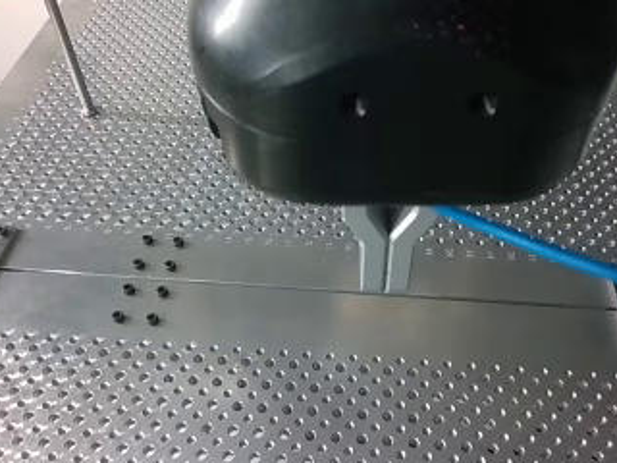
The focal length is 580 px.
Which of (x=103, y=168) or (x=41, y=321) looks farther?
(x=103, y=168)

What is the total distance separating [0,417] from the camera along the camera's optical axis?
46.8 cm

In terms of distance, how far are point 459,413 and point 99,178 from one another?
44.4cm

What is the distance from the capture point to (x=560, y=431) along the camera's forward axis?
1.461ft

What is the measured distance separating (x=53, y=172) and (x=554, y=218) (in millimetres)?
535

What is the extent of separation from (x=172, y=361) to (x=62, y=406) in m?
0.09

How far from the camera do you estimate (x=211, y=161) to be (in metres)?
0.66

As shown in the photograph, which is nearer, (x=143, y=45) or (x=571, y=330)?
(x=571, y=330)

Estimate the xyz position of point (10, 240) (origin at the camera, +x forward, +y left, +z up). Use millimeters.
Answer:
(588, 288, -9)

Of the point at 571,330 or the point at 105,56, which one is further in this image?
the point at 105,56

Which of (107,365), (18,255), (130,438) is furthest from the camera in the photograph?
(18,255)

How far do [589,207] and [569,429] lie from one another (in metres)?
0.26

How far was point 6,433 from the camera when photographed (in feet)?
1.51

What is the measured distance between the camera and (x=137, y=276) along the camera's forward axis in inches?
21.91

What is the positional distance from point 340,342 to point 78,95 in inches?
18.72

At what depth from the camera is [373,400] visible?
0.47 m

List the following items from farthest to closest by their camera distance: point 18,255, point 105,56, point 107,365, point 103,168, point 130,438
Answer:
1. point 105,56
2. point 103,168
3. point 18,255
4. point 107,365
5. point 130,438

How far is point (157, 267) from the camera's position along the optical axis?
0.56 meters

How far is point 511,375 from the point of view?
47.9 cm

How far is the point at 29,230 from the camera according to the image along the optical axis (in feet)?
1.97

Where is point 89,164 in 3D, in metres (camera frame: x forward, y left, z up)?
(0.664, 0.240, 0.073)

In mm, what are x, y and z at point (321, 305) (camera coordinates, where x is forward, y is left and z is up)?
(531, -11, -68)

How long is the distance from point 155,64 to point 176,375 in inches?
18.20
